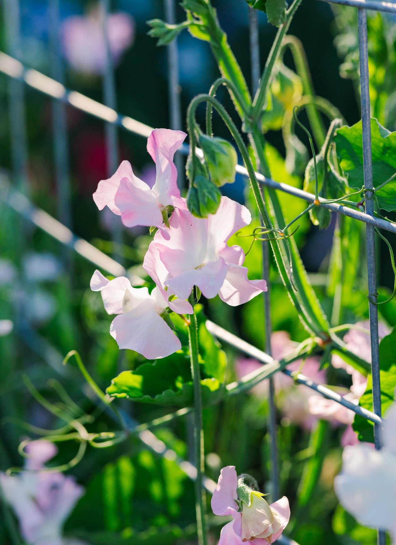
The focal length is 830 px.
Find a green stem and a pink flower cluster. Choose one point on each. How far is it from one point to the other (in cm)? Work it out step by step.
Green stem: at (238, 143), depth ≈ 29.5 cm
Pink flower cluster: at (171, 253), depth ≈ 29.2 cm
Offset across the image ≈ 4.6 cm
Depth offset = 29.5 − 29.2 = 0.3 cm
Straight-line distance = √(offset across the image² + depth offset²) = √(4.6² + 0.3²) = 4.6 cm
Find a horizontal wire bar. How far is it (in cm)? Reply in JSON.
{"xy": [297, 377], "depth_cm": 36.4}
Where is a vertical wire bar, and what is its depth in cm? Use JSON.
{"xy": [267, 293], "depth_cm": 37.4}
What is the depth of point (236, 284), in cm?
29.3
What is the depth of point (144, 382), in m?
0.345
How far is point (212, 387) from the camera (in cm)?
34.2
